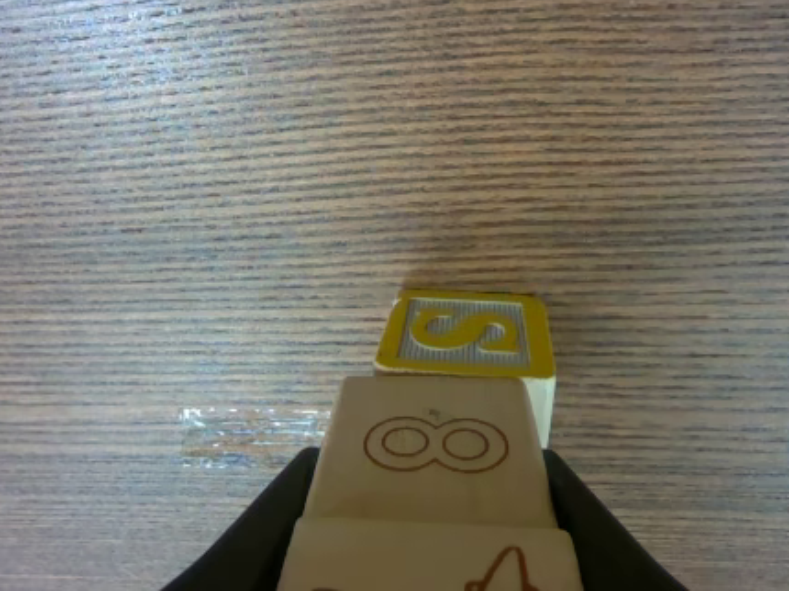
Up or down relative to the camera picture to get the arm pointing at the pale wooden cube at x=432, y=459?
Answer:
up
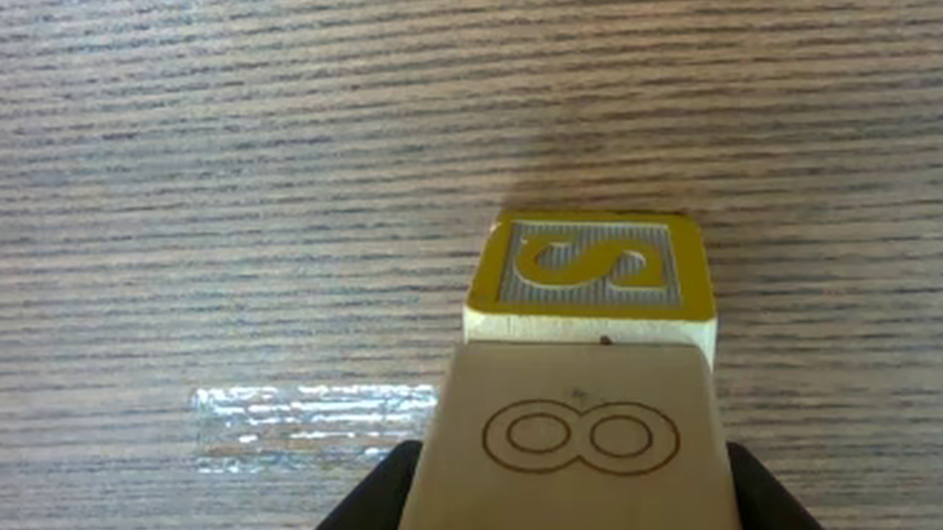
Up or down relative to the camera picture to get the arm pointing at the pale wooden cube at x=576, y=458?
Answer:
up
